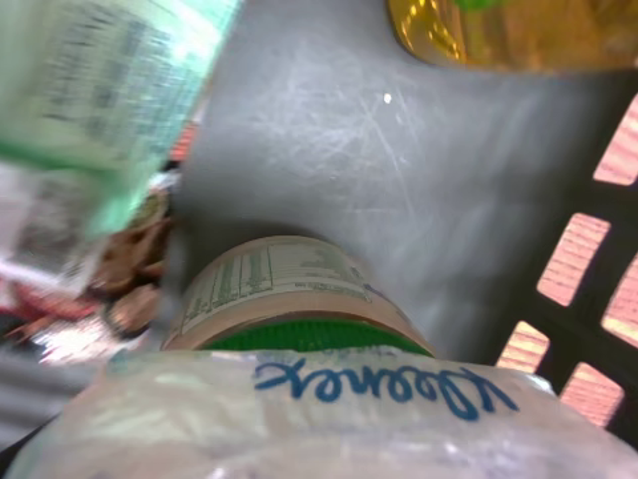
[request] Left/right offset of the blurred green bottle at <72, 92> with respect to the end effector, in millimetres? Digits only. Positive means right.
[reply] -35
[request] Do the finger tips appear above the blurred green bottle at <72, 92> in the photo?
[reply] No.
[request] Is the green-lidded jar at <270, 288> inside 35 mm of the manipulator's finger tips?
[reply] Yes.
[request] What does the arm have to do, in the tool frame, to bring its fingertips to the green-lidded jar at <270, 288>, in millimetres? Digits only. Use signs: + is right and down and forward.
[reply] -5, -23, 7
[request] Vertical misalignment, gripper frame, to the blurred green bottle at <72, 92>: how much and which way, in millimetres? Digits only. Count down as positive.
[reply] -63
